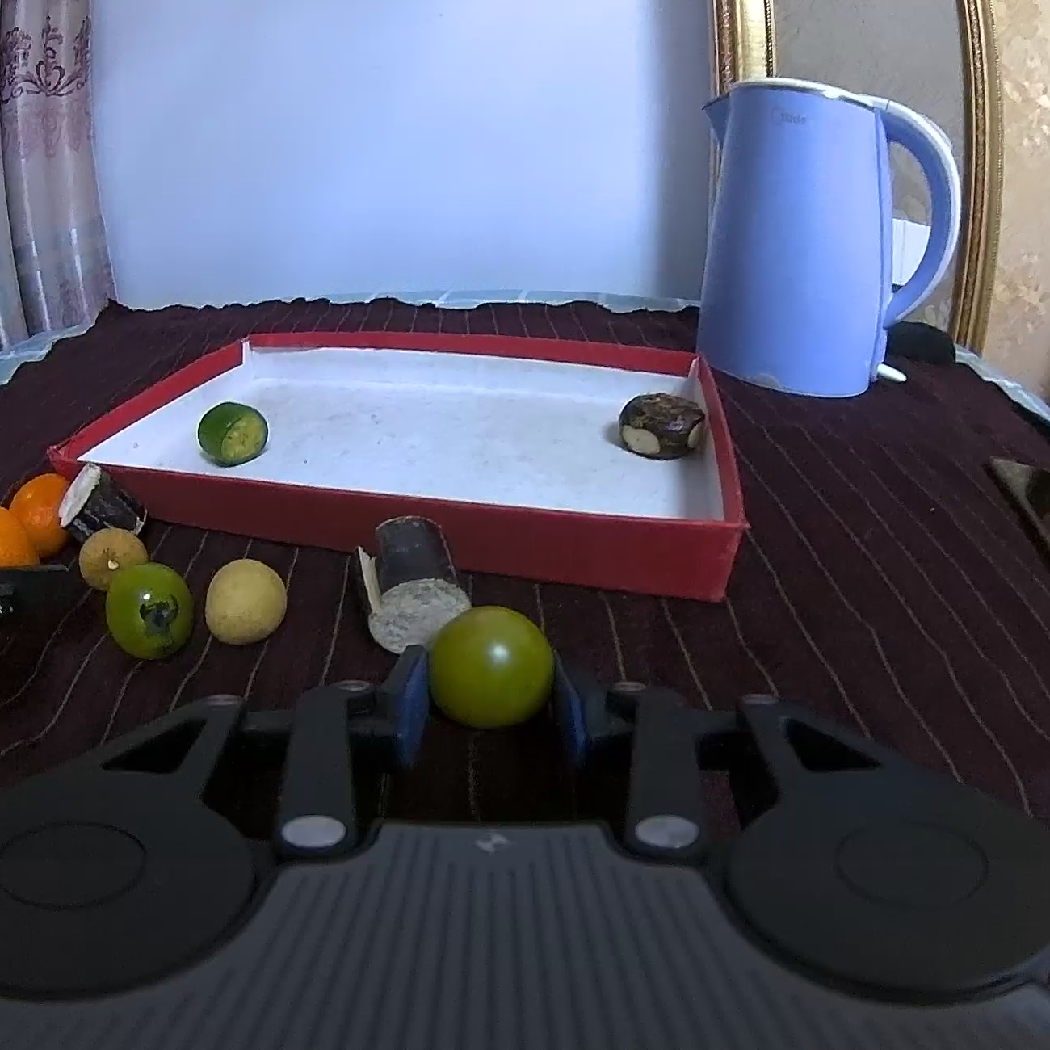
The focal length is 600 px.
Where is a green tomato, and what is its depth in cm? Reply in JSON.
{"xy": [492, 667], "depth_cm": 12.8}
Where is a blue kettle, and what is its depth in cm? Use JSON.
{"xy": [803, 243], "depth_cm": 35.1}
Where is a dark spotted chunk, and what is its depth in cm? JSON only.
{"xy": [661, 426], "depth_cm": 28.6}
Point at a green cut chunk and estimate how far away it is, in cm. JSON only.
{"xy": [233, 434], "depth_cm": 29.4}
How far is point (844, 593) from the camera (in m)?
0.203
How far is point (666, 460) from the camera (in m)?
0.295
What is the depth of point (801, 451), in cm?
30.6
